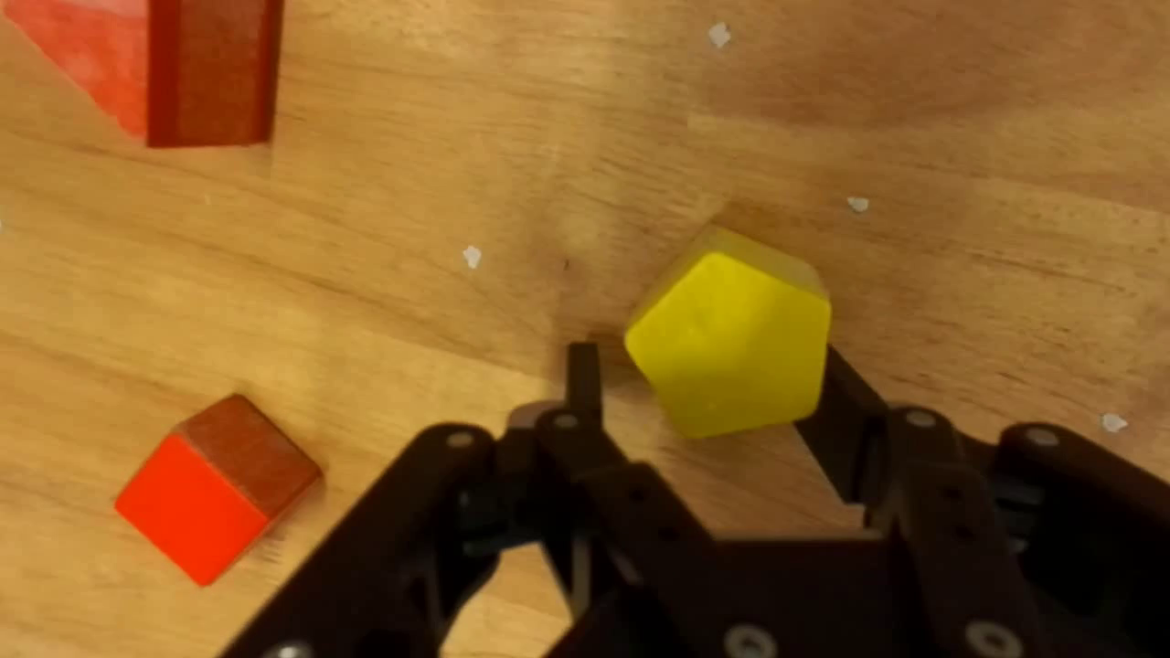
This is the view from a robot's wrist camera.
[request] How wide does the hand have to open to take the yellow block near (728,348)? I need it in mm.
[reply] Probably around 41 mm.
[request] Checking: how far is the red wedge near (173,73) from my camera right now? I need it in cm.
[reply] 14.2 cm, roughly.
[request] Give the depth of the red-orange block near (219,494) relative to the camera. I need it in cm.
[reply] 17.7 cm or so.
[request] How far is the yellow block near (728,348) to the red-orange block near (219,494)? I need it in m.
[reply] 0.138 m
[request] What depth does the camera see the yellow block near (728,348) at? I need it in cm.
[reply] Close to 14.1 cm.
